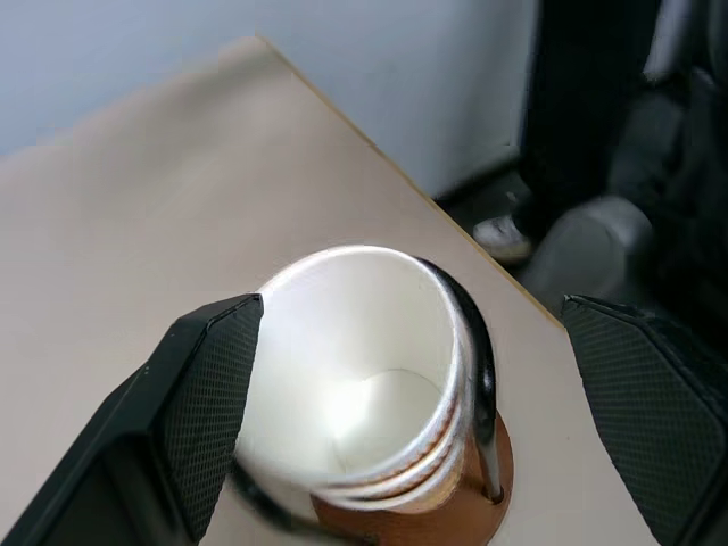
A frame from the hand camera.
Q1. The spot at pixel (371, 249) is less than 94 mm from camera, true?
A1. Nope.

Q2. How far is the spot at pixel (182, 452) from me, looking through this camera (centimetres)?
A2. Around 6.3 cm.

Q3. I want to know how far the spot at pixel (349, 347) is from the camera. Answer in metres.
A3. The camera is 0.194 m from the spot at pixel (349, 347).

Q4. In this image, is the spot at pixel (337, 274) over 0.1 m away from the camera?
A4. Yep.

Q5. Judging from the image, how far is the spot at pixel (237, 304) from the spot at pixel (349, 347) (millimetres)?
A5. Around 111 mm, point to point.

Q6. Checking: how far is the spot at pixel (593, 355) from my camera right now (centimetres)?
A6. It's 8.9 cm away.

